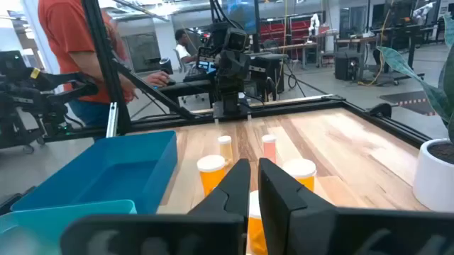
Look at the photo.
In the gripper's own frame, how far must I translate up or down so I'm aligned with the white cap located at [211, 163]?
down by 115 millimetres
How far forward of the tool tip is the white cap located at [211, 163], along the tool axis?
approx. 209 millimetres
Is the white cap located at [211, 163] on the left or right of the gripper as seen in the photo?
left
